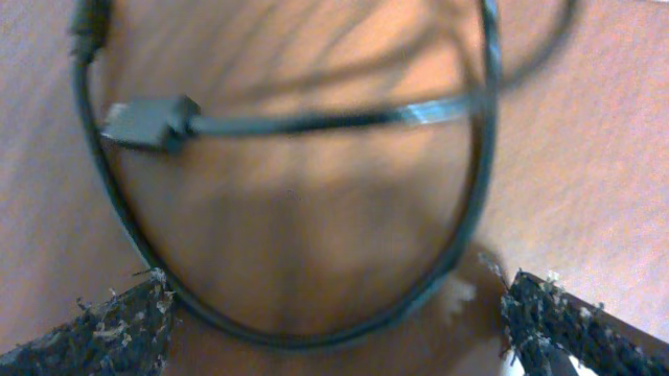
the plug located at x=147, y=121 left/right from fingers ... 56mm left
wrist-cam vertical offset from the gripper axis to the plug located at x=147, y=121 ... 46mm up
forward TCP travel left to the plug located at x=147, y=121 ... 30mm
